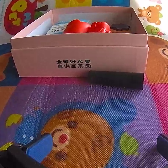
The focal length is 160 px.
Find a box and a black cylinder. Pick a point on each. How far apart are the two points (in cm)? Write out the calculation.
Box: at (80, 58), depth ≈ 20.5 cm
Black cylinder: at (115, 79), depth ≈ 20.7 cm
Difference in the image plane ≈ 5.4 cm
Depth difference = 20.7 - 20.5 = 0.2 cm
Distance = √(difference in the image plane² + depth difference²) = √(5.4² + 0.2²) = 5.4 cm
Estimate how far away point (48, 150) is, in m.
0.125
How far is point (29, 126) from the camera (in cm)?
16.2
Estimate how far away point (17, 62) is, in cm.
21.4
